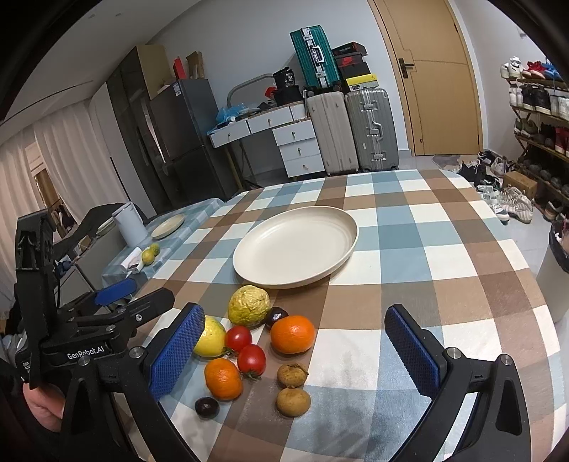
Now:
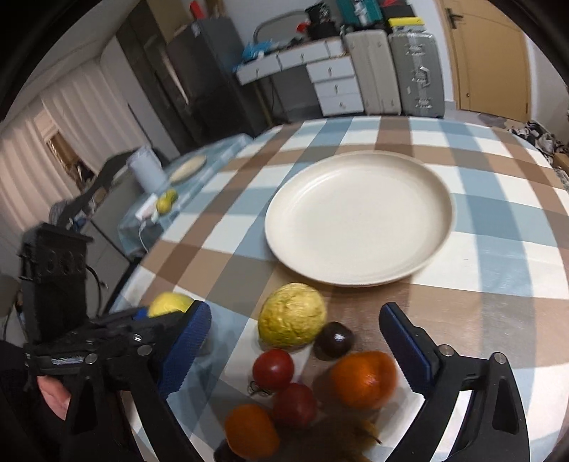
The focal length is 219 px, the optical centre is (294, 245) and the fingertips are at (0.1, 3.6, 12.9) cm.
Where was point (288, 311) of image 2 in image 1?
[244, 296]
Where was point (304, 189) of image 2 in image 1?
[261, 236]
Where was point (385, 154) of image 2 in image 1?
[319, 208]
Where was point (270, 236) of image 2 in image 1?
[236, 266]
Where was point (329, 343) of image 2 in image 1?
[272, 317]
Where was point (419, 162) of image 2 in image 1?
[340, 209]
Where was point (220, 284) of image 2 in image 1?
[202, 302]
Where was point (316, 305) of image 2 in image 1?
[262, 294]
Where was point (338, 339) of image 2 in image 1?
[277, 316]
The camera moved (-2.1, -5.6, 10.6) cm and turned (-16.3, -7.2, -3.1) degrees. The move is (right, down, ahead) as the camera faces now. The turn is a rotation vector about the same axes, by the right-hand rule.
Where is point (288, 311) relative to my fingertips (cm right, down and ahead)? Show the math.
In image 1: (244, 296)
Lens distortion: small
Corrected for the turn = (244, 296) rotated by (16.3, 7.2, 3.1) degrees = (272, 230)
Shift in y = 230 - 311 = -81 px
Pixels from centre = 230 - 245 = -15 px
Depth = (focal length * move down - pixels from centre * move ahead) / shift = (219 * (-5.6) - (-15) * 10.6) / (-81) = (-1226.4 - (-159)) / (-81) = -1067.4 / (-81) = 13.2 cm
Right of the camera = (x - centre x) * depth / focal length = (288 - 294) * 13.2 / 219 = -0.4 cm
Down from the camera = (y - centre y) * depth / focal length = (311 - 245) * 13.2 / 219 = 4.0 cm
From the fingertips = (right, down, depth) - fingertips = (-0.4, 4.0, 13.2) - (0.1, 3.6, 12.9) = (-0.5, 0.4, 0.3) cm
If I closed now, would that point be between the fingertips? yes
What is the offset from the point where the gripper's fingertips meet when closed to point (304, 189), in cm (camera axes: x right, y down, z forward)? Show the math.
In image 1: (261, 236)
Lens distortion: too large to triangulate
Depth by eye ≈ 27.8 cm
Right of the camera ≈ 1.3 cm
Down from the camera ≈ -7.3 cm
From the fingertips = (right, down, depth) - fingertips = (1.3, -7.3, 27.8) - (0.1, 3.6, 12.9) = (1.2, -10.9, 14.9) cm
If I closed now, would that point be between the fingertips? no
